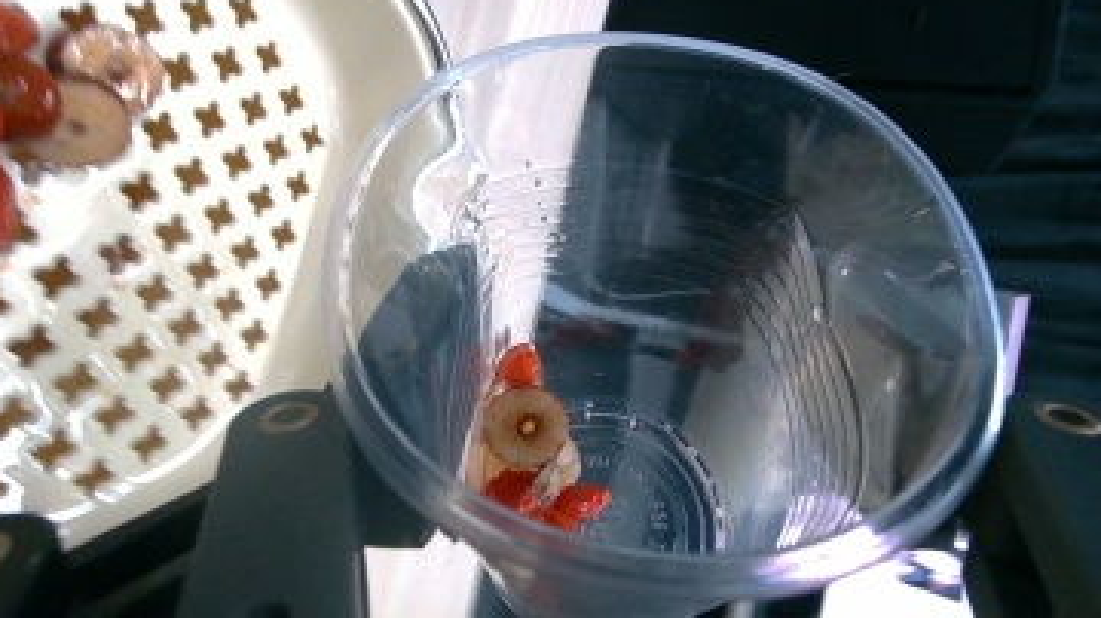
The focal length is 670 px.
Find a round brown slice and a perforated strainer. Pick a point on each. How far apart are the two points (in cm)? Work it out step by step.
Round brown slice: at (87, 142), depth ≈ 11.3 cm
Perforated strainer: at (117, 328), depth ≈ 12.9 cm
Difference across the image ≈ 3.4 cm
Depth difference = 12.9 − 11.3 = 1.6 cm
Distance = √(difference across the image² + depth difference²) = √(3.4² + 1.6²) = 3.8 cm
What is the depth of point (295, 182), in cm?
16.3
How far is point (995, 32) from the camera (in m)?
1.371
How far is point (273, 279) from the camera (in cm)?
16.2
